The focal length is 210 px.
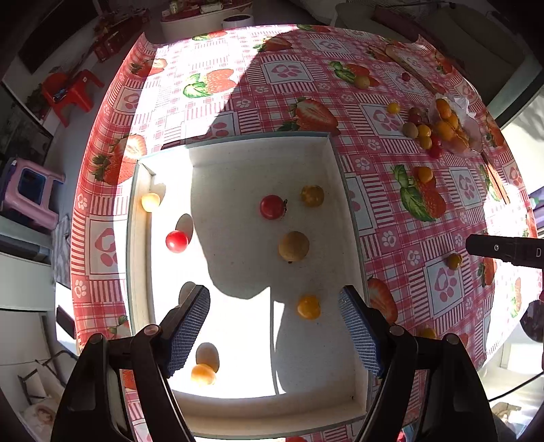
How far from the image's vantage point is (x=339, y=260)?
7.66 inches

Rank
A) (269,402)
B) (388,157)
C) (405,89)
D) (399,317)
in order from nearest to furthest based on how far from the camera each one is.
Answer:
(269,402) → (399,317) → (388,157) → (405,89)

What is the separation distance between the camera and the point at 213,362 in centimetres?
16.6

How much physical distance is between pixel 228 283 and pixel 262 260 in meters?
0.04

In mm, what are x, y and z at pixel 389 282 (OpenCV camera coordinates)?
(123, 53, 194)

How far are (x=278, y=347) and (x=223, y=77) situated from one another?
1.238 feet

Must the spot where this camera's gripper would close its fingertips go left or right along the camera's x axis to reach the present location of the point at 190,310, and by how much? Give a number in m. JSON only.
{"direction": "left", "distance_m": 0.038}

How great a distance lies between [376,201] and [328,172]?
64mm

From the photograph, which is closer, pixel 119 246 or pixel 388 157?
pixel 119 246

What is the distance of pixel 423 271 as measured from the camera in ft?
0.65

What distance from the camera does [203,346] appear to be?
17.0 cm

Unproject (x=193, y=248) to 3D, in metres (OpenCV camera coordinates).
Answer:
(-0.079, 0.016, 0.194)

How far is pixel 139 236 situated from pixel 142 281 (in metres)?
0.04

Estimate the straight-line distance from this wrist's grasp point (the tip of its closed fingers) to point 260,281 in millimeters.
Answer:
60

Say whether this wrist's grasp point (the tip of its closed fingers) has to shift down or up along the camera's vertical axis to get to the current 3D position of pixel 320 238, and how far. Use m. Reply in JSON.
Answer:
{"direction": "up", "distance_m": 0.028}

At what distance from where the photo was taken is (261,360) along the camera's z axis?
16.9 cm

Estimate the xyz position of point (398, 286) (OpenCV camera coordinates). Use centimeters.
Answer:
(13.5, 5.9, 19.3)

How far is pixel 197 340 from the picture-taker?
17.2cm

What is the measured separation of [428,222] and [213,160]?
268 millimetres

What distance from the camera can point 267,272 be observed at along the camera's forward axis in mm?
190

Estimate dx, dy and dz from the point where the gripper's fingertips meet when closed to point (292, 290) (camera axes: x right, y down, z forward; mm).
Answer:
(18, 19, 56)

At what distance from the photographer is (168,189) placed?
0.21m

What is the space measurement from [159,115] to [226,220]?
0.676 feet

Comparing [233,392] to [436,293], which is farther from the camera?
[436,293]

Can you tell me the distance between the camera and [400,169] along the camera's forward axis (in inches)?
8.97

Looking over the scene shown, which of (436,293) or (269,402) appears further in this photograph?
(436,293)

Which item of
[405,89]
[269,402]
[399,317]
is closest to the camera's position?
[269,402]
